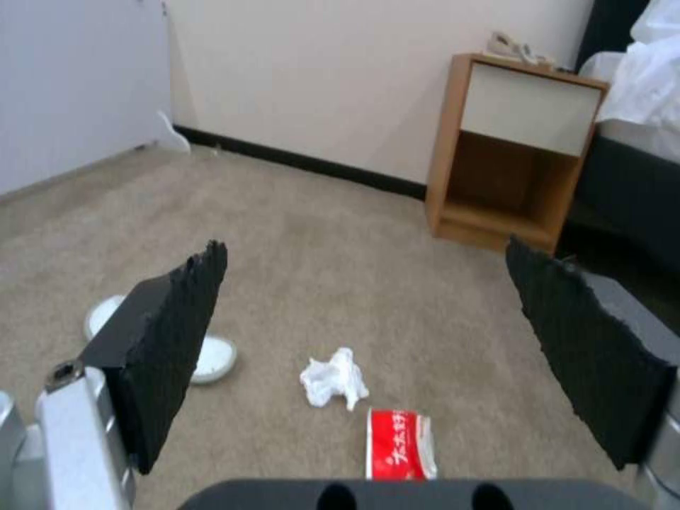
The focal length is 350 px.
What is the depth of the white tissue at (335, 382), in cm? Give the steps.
Actual span ≈ 9.5 cm
Endpoints: (306, 393), (360, 373)
Apparent span = √((360 − 306)² + (393 − 373)²) = 58 px
Depth = focal length × actual span ÷ apparent span = 350 × 9.5 ÷ 58 = 57.3 cm
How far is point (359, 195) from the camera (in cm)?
136.0
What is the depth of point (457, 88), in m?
1.108
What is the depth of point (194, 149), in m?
1.468
